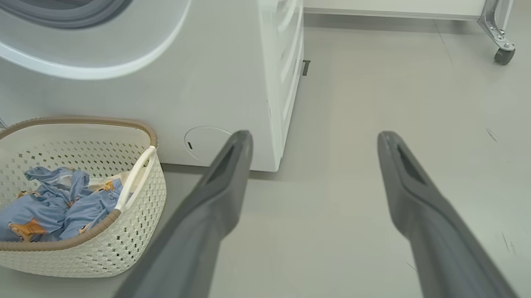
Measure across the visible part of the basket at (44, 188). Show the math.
Real size: about 24.7 cm
Opposite edges: (40, 274), (48, 118)
Size in the image = sqrt((48 - 40)^2 + (274 - 118)^2) = 156 px
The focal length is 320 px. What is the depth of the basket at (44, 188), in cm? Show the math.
Distance = focal length * real size / size in the image = 320 * 24.7 / 156 = 50.7 cm
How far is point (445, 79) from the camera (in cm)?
85.2
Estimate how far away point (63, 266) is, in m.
0.430
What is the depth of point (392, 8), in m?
1.015
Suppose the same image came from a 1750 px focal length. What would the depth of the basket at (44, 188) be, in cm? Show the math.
Distance = focal length * real size / size in the image = 1750 * 24.7 / 156 = 277.1 cm
